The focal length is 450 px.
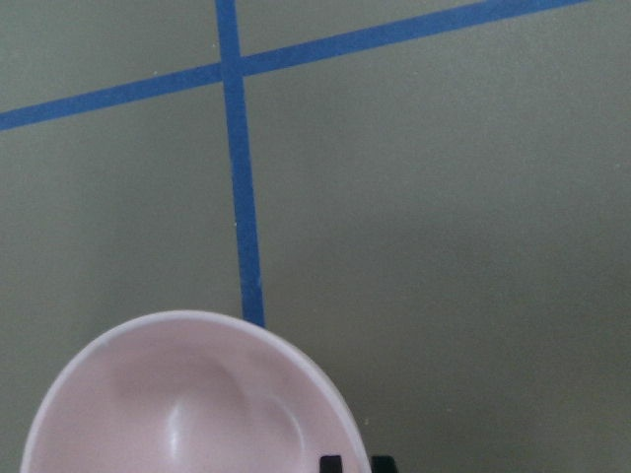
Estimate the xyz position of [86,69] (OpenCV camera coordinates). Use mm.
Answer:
(-119, -86, 235)

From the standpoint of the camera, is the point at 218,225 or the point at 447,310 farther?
the point at 218,225

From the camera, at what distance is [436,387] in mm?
188

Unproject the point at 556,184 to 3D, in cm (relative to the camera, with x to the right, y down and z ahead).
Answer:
(9.8, -2.0, 18.5)

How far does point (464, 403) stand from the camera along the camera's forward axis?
18.5cm

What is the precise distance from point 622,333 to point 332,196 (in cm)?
12.9

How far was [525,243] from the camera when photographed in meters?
0.186

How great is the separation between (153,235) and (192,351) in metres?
0.066

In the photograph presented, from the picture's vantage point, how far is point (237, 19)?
8.70 inches

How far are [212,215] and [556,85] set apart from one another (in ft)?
0.522

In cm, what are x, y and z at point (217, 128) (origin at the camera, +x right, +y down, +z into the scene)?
(-4.7, -5.1, 21.6)

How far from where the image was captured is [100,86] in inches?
9.15

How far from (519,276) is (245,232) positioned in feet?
0.391

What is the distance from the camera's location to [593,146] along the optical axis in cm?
18.4

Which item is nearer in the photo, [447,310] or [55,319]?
[447,310]

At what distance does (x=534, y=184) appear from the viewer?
0.613 feet

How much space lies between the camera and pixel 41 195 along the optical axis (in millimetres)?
233

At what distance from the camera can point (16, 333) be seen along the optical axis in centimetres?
22.8

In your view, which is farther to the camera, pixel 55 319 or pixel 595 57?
pixel 55 319

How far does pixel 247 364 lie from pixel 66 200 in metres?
0.129

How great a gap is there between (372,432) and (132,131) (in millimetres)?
181
